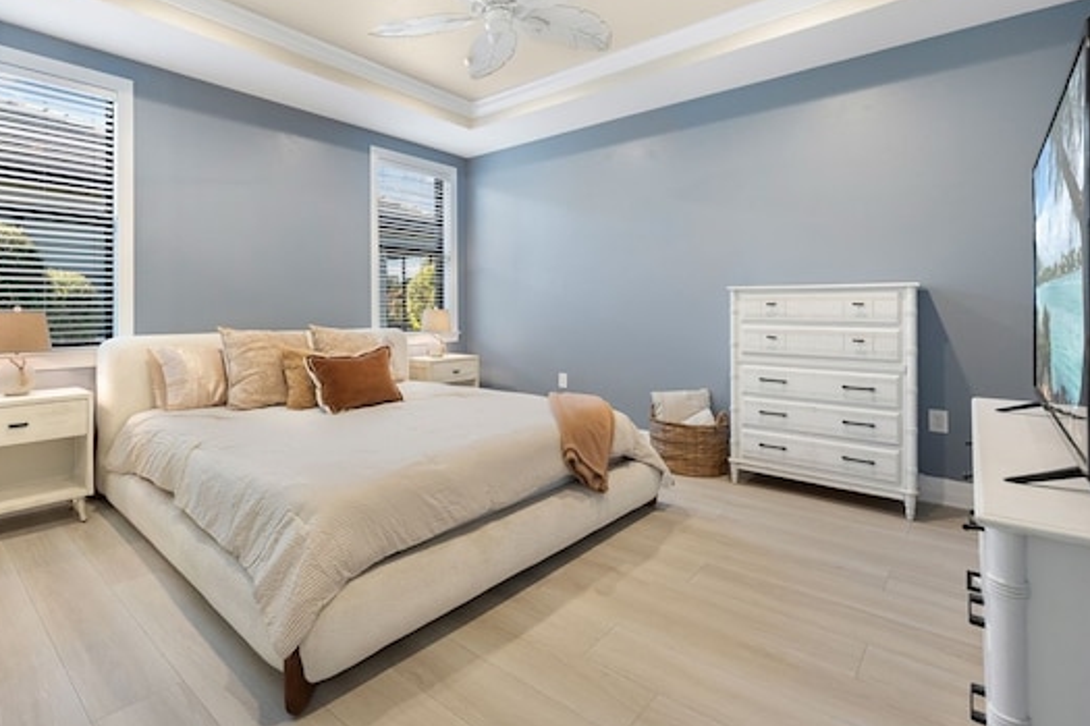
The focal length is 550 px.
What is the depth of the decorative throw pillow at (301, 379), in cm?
310.7
